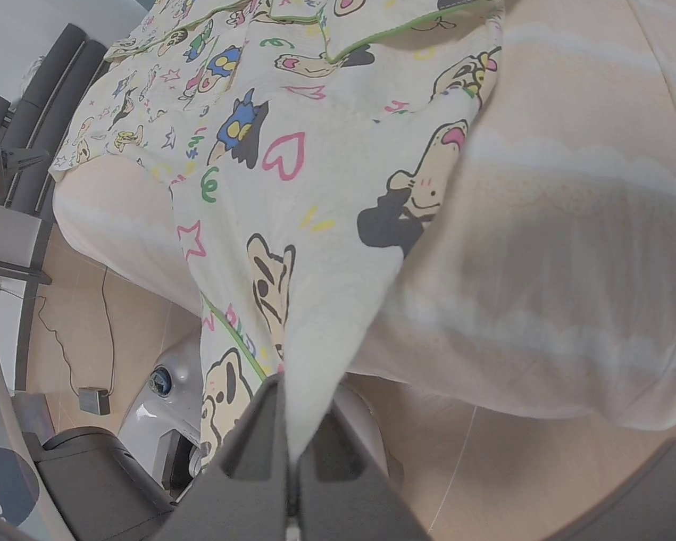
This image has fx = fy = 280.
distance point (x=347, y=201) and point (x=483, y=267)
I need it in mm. Approx. 61 millimetres
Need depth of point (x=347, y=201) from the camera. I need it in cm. Approx. 9.5 centimetres
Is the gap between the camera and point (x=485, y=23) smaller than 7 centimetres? No
